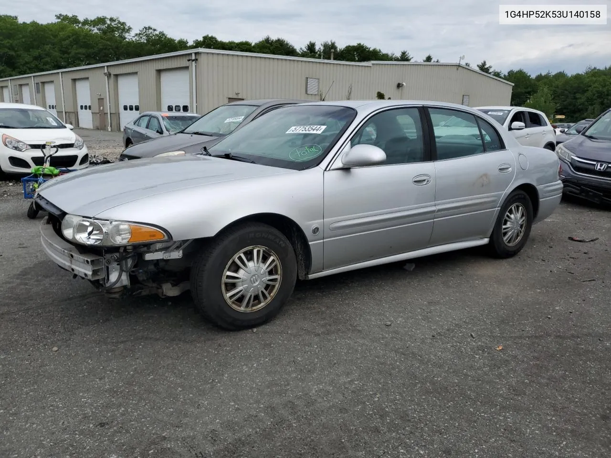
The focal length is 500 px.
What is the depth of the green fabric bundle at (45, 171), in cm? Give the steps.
Opposite edges: (31, 170), (59, 172)
Actual size: about 36.6 cm
Apparent size = sqrt((59 - 31)^2 + (172 - 170)^2) = 28 px
Distance = focal length * actual size / apparent size = 500 * 36.6 / 28 = 653.6 cm
